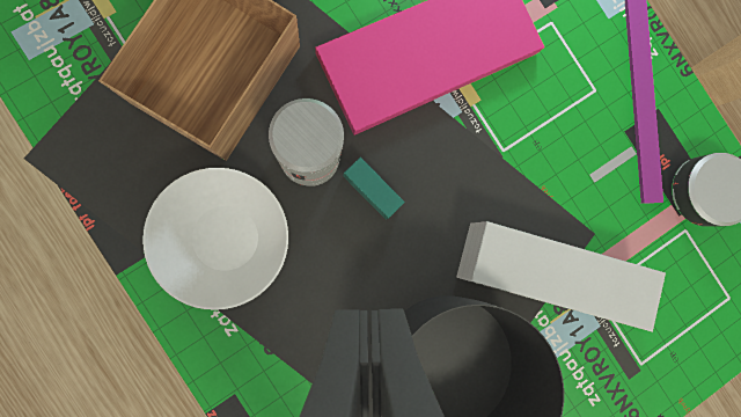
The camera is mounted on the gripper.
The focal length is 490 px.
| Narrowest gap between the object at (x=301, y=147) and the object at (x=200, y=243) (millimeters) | 24 millimetres |
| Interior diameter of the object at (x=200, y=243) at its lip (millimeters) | 138 millimetres |
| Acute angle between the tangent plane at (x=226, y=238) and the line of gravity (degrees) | 90° |
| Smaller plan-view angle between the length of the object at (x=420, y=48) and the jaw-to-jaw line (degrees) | 24° |
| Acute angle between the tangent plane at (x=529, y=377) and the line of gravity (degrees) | 3° |
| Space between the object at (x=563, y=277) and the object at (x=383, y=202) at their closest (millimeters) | 83 millimetres |
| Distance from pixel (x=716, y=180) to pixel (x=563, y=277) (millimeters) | 226 millimetres |
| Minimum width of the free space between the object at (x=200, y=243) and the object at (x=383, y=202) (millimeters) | 77 millimetres |
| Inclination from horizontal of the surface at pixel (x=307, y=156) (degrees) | 0° |
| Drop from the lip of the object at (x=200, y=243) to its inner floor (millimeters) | 43 millimetres |
